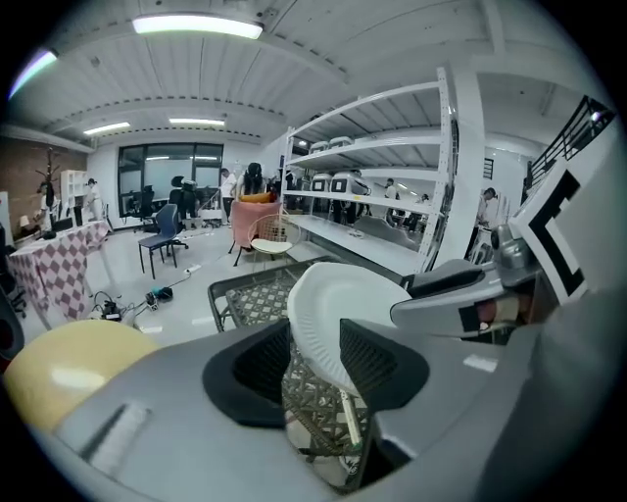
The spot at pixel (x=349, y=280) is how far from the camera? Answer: 14.2 centimetres
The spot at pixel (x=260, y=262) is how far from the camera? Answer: 205.2 centimetres
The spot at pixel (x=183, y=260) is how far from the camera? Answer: 174.9 centimetres
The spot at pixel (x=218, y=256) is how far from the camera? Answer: 205.8 centimetres
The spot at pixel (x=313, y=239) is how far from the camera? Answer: 272.9 centimetres
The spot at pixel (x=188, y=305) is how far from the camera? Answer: 104.5 centimetres
